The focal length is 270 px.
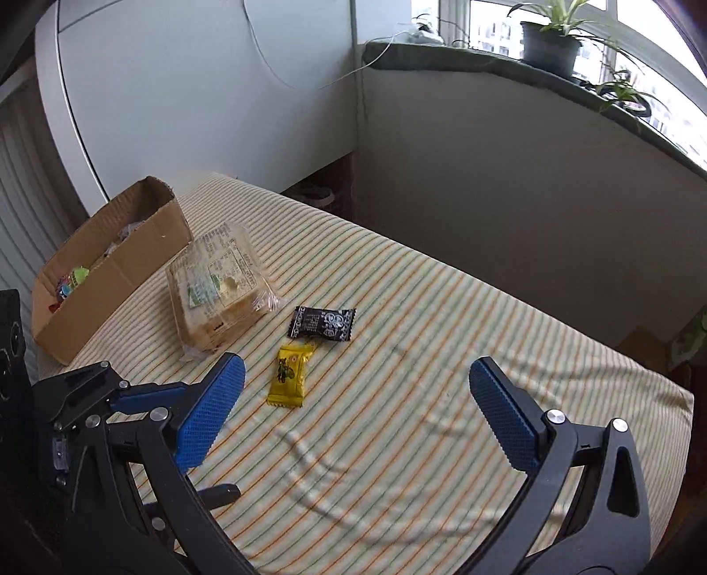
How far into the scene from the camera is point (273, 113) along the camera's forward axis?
459mm

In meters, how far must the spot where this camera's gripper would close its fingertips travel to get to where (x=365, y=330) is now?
0.075

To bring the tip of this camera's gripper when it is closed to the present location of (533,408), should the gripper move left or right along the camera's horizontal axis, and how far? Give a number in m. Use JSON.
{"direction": "right", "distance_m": 0.054}

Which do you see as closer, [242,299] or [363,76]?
[242,299]

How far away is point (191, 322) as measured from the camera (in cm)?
18.0

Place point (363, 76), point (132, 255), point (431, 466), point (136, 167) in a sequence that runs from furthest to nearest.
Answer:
point (363, 76)
point (136, 167)
point (132, 255)
point (431, 466)

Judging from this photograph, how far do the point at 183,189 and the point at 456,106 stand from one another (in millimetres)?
556

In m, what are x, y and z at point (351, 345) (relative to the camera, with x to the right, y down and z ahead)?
(-0.002, 0.048, 0.196)

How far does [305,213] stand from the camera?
29.9 centimetres

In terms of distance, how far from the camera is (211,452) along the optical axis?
0.141m

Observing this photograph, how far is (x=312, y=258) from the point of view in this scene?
0.254m

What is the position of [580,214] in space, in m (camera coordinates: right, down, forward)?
(0.467, -0.134, 0.405)

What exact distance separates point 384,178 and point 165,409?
74.2 cm

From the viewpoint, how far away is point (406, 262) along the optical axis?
0.246 metres

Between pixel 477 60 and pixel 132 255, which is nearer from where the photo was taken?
pixel 132 255

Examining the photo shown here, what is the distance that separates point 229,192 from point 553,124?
22.68 inches

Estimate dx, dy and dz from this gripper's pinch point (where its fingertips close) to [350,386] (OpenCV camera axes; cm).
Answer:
(-0.4, 3.6, 4.6)

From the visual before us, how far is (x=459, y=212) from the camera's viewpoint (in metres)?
0.620

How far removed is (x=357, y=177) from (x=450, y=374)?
717 millimetres

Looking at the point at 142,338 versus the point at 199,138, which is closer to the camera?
the point at 142,338

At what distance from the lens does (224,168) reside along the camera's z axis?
1.453ft

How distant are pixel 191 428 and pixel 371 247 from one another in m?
0.222

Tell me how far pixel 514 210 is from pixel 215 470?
652 millimetres

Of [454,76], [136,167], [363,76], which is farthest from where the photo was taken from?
[363,76]

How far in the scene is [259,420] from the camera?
159 mm

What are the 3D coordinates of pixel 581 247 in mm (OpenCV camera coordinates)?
(497, -72, 441)

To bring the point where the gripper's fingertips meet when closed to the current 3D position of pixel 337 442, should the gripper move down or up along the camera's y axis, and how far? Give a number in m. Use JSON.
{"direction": "down", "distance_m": 0.067}
